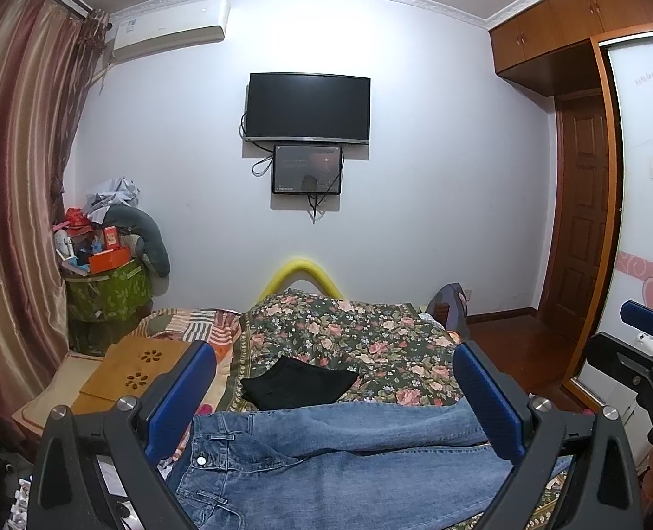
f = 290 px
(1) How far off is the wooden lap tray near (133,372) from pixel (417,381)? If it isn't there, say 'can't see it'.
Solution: 815 millimeters
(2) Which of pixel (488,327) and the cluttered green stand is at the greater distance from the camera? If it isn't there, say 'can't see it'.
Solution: Pixel (488,327)
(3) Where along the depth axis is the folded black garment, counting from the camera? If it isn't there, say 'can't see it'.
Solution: 701 millimeters
